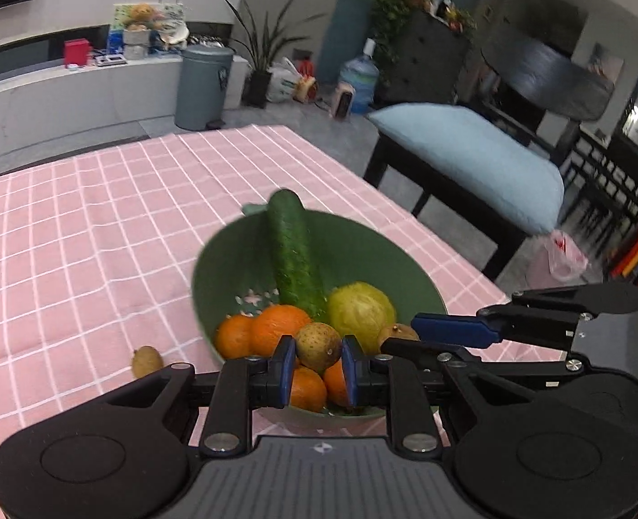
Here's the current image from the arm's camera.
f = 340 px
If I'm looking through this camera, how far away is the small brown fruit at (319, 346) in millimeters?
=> 143
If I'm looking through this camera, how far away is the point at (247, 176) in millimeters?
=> 484
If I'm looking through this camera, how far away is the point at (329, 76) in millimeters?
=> 2424
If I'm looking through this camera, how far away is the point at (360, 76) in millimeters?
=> 2132
